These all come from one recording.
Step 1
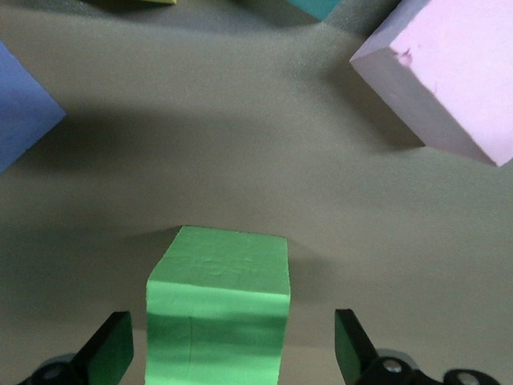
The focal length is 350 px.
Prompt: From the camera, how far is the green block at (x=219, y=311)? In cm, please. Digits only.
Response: 14.2

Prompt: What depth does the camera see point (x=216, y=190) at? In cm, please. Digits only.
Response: 19.1

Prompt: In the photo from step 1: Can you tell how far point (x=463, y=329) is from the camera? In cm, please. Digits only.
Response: 21.6

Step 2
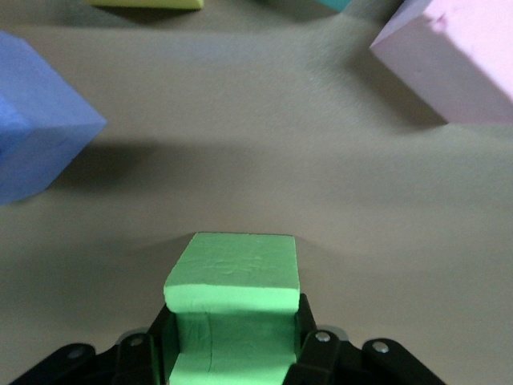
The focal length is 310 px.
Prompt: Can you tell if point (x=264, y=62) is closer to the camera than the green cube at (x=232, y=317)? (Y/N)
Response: N

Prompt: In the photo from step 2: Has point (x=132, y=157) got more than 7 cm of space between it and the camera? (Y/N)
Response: Y

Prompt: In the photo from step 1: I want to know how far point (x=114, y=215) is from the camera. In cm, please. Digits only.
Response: 19.5

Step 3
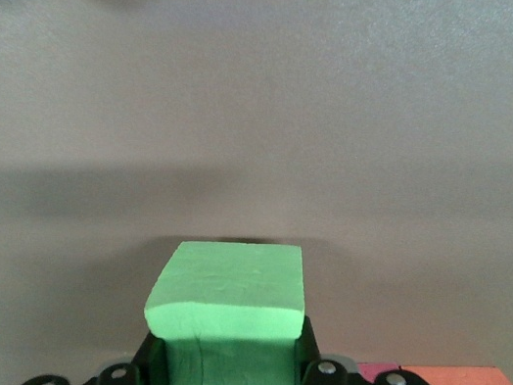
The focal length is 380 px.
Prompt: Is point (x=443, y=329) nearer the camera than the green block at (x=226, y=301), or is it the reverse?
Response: green block at (x=226, y=301)

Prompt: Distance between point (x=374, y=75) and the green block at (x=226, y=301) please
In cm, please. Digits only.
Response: 14.0

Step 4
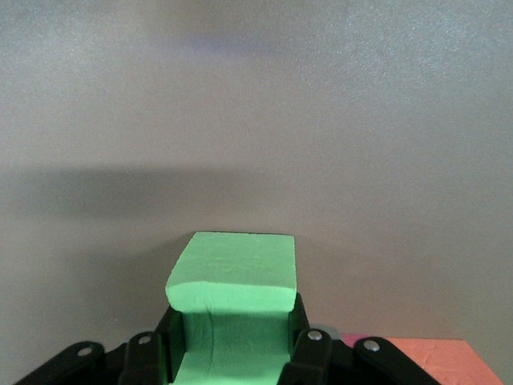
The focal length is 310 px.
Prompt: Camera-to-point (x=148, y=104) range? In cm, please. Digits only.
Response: 17.7

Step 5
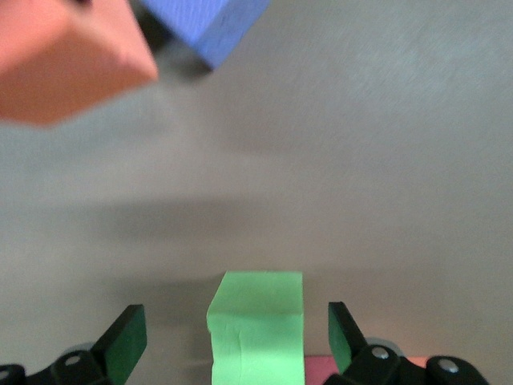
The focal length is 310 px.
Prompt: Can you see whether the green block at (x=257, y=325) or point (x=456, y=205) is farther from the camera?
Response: point (x=456, y=205)

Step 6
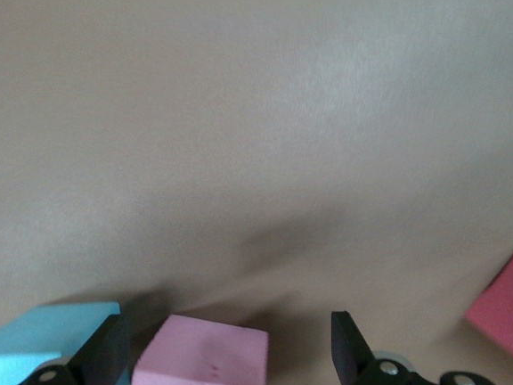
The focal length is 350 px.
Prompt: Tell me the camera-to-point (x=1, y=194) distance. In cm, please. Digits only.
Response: 22.1

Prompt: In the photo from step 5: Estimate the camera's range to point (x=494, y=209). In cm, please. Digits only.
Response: 22.1

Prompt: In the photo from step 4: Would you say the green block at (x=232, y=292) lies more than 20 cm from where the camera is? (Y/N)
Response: N

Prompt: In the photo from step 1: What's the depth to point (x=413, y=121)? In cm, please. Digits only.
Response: 16.5

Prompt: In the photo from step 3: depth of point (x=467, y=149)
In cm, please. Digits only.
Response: 20.5

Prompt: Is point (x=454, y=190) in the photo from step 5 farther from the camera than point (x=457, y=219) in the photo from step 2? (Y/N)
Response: Y

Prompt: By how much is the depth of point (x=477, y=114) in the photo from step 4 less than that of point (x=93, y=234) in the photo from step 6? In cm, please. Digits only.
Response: 4.8

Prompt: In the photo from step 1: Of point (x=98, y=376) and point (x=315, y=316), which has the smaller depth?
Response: point (x=98, y=376)

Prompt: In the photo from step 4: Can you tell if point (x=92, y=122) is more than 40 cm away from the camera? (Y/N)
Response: N

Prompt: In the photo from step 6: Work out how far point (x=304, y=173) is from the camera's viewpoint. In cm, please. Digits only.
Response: 20.9

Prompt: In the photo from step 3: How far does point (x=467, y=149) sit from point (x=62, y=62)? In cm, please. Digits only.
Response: 22.4

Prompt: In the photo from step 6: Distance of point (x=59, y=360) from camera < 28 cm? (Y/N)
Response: Y

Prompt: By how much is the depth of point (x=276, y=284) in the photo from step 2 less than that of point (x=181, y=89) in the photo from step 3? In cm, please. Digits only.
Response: 7.2

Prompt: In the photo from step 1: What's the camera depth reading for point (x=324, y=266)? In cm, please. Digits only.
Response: 20.4

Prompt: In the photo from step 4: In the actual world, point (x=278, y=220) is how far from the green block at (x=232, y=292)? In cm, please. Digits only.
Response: 7.1

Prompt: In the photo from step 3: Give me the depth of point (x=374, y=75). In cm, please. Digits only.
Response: 19.8

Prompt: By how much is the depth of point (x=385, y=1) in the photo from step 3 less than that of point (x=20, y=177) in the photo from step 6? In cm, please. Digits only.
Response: 3.0

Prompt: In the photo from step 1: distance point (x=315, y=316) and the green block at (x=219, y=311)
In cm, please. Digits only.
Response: 9.3

